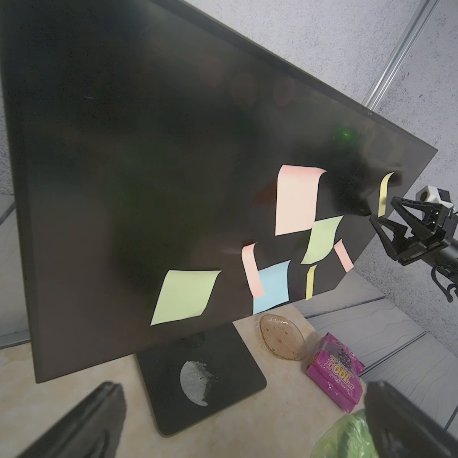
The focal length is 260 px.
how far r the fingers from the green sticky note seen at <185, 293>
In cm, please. 24 centimeters
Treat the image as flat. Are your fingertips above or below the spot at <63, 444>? above
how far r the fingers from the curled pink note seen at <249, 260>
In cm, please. 26 centimeters
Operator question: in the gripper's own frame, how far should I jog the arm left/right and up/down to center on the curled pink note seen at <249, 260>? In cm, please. 2 centimeters right / 10 centimeters down
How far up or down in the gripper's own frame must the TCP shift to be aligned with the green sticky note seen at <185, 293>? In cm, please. 12 centimeters down
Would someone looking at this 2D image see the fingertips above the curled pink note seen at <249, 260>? no
